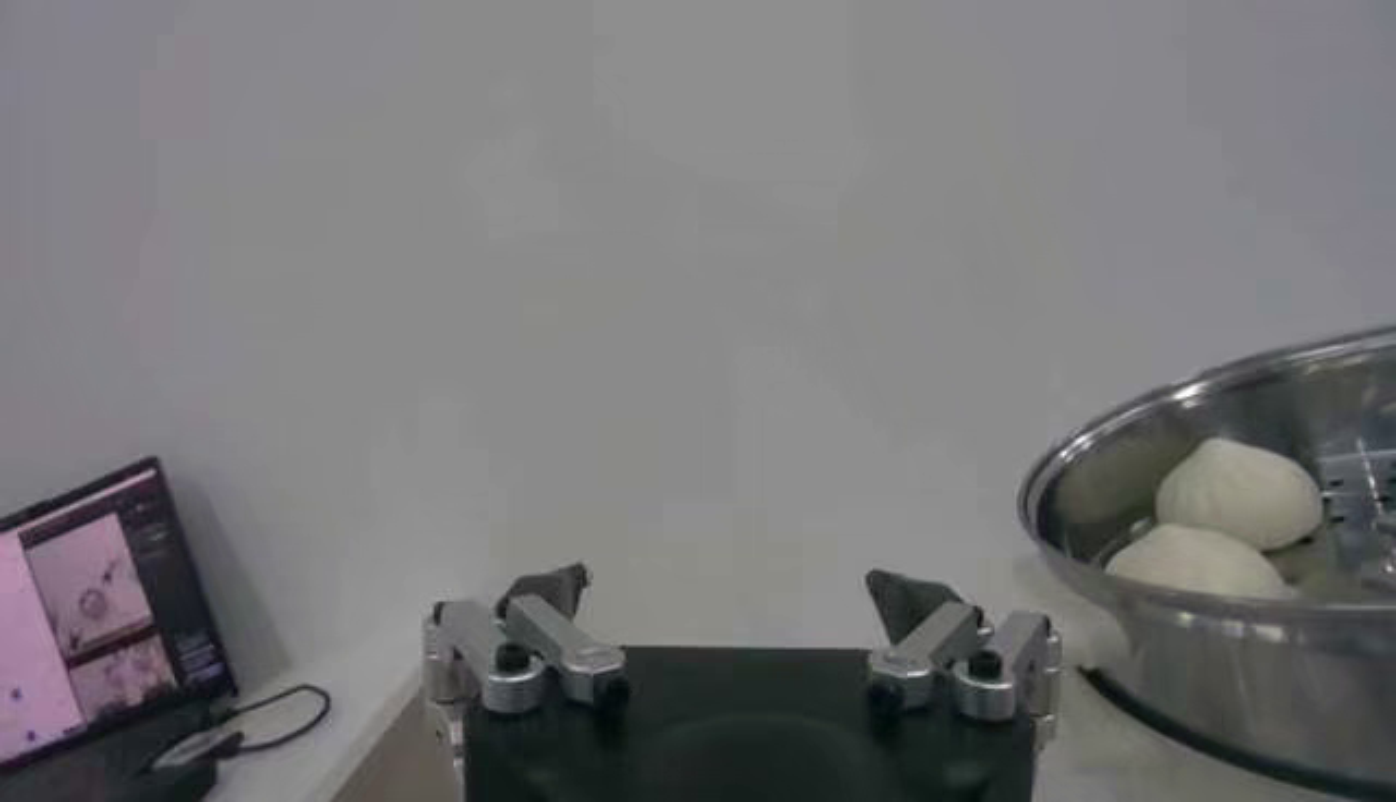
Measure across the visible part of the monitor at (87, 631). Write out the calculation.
Physical span: about 24.1 cm
Edges: (45, 501), (118, 725)
Span in pixels = sqrt((118 - 45)^2 + (725 - 501)^2) = 236 px
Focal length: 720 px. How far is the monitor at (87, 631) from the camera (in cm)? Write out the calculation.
Distance from the camera = focal length * physical span / span in pixels = 720 * 24.1 / 236 = 73.5 cm
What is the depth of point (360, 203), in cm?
68.7
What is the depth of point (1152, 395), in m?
0.445
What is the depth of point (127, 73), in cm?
69.0
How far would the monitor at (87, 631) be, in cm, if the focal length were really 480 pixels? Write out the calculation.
Distance from the camera = focal length * physical span / span in pixels = 480 * 24.1 / 236 = 49.0 cm
